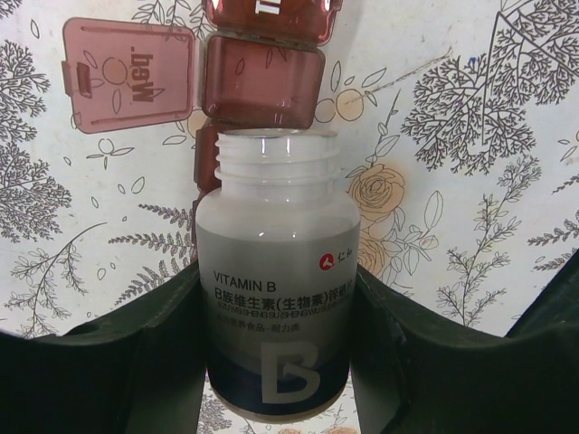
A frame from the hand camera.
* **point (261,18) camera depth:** 4.1in
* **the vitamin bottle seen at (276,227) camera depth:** 3.5in
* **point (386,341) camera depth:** 3.1in
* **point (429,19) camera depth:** 4.9in
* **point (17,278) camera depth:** 7.3in
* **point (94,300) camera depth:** 7.7in
